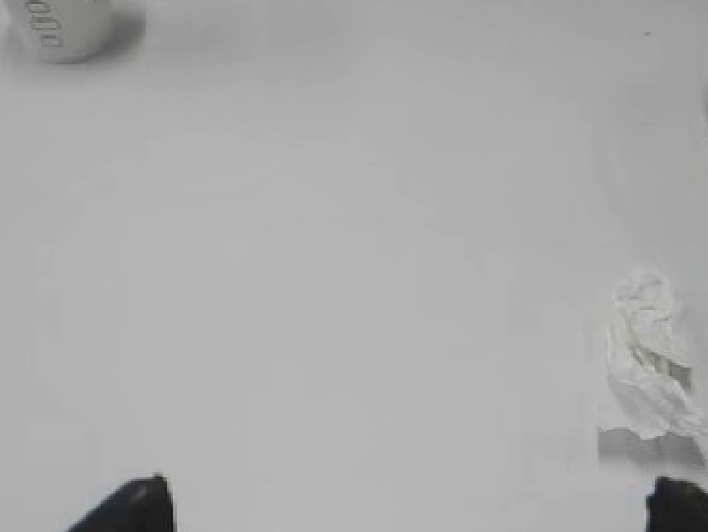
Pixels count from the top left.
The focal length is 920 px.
From where this photo was taken, how far away is the spot at (252, 386)? In cm, please. Tell me briefly.
Maybe 44.1 centimeters.
Estimate depth: the spot at (15, 138). In cm, please. Tell me briefly.
I'd say 57.7 centimeters.
Compute the norm of the vector from the spot at (138, 373) to the spot at (151, 78). In cm, please. Tell me briefly.
I get 24.6 centimeters.
Quick one: depth of the spot at (301, 318)? In cm, please. Tell me briefly.
47.0 centimeters.
Which one is less deep in the scene, the spot at (138, 373) or the spot at (598, 78)? Tell me briefly.
The spot at (138, 373) is closer.
